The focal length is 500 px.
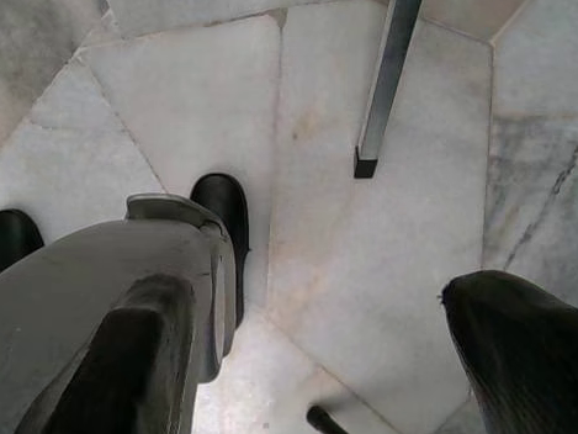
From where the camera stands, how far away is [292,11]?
1.928ft

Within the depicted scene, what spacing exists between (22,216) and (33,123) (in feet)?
0.374

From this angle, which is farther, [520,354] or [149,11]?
[149,11]

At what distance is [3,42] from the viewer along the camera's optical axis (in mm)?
583

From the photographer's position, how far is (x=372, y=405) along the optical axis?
0.648 meters

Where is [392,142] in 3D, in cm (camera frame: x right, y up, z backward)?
(12.1, 8.8, -61.3)

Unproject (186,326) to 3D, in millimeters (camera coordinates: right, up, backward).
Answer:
(-19, -20, -91)

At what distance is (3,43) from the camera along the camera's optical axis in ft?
1.913

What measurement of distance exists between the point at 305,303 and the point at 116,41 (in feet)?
1.275

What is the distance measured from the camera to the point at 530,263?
0.641 m

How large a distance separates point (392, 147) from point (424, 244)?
12.5 centimetres

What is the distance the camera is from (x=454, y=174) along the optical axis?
623 millimetres

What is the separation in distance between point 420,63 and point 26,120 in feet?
1.556

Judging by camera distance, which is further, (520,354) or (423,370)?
(423,370)

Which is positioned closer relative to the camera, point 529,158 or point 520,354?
point 520,354

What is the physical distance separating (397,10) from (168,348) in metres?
0.379

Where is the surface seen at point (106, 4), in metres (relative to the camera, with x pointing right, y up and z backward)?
(-0.212, 0.247, -0.581)

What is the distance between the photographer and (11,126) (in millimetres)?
594

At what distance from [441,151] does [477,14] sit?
15.7 centimetres

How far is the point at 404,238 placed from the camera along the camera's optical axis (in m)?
0.628

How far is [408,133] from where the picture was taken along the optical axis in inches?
24.15
